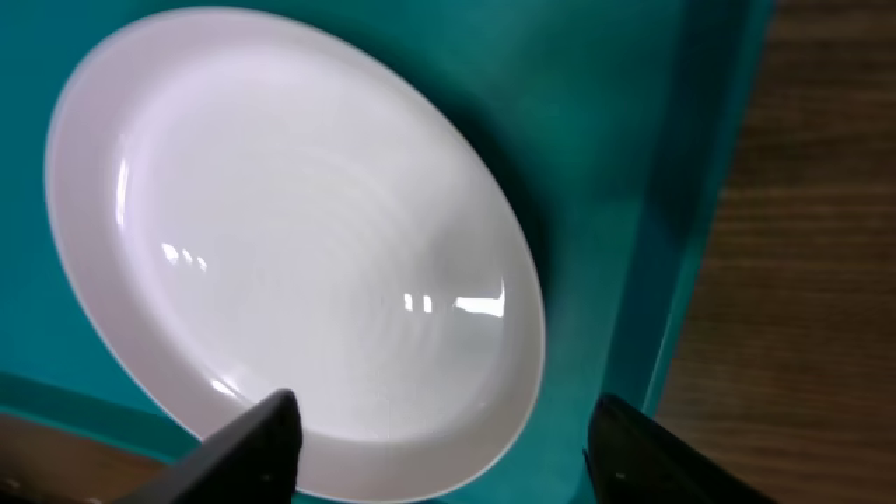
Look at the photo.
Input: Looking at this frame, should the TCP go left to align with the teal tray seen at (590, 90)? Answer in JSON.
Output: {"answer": false}
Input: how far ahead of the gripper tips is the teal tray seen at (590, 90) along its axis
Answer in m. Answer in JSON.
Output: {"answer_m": 0.059}
